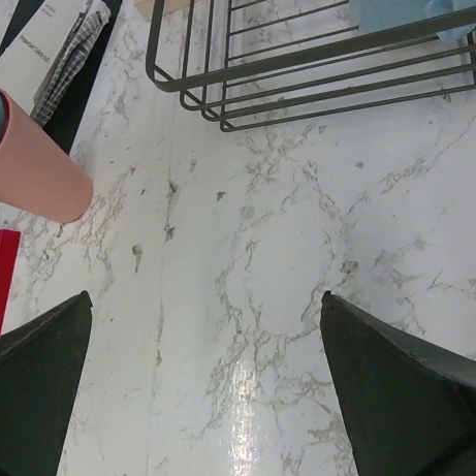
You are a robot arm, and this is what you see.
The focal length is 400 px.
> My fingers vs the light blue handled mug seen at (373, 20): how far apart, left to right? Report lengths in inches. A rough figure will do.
From here, 5 inches to the right.
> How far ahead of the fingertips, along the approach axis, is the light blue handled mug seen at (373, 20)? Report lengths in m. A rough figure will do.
About 0.25 meters, forward only.
